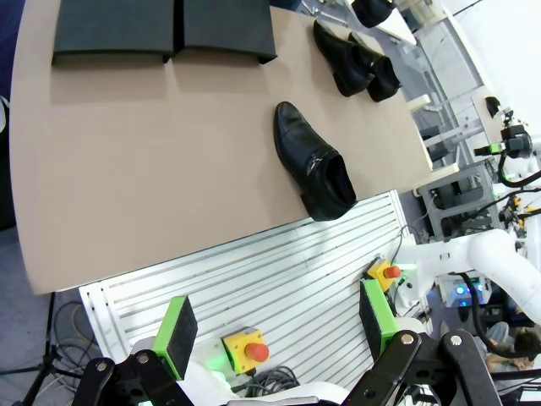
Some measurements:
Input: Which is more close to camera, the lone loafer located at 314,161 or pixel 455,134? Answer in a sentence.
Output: Comparing how far the lone loafer located at 314,161 and pixel 455,134 are from the camera, the nearer is the lone loafer located at 314,161.
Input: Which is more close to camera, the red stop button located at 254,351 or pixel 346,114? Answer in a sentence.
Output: Comparing how far the red stop button located at 254,351 and pixel 346,114 are from the camera, the nearer is the red stop button located at 254,351.
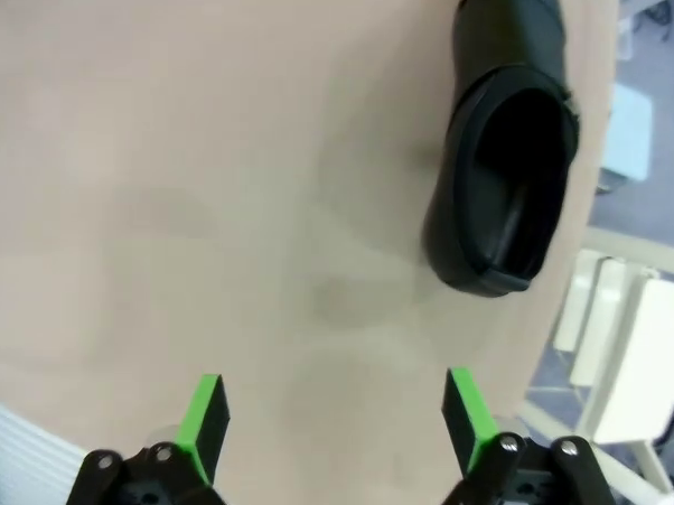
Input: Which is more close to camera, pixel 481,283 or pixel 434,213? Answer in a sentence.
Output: Comparing how far pixel 481,283 and pixel 434,213 are from the camera, the nearer is pixel 481,283.
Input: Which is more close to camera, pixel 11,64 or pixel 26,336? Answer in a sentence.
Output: Comparing how far pixel 11,64 and pixel 26,336 are from the camera, the nearer is pixel 11,64.
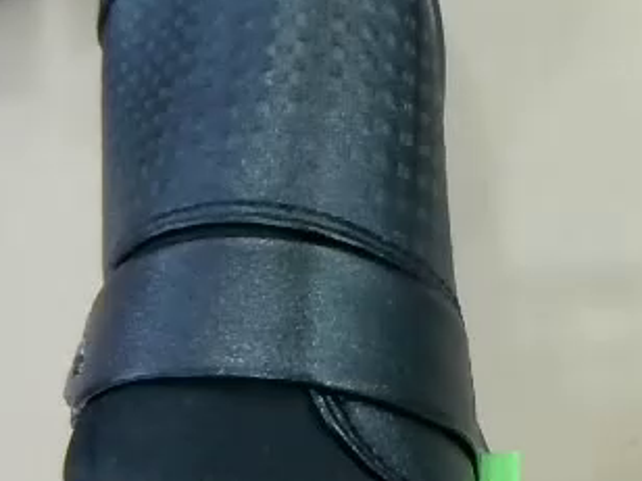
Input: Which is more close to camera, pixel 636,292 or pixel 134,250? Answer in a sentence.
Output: Comparing how far pixel 636,292 and pixel 134,250 are from the camera, the nearer is pixel 134,250.
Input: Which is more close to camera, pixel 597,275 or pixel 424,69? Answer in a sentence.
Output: Comparing how far pixel 597,275 and pixel 424,69 are from the camera, the nearer is pixel 424,69.
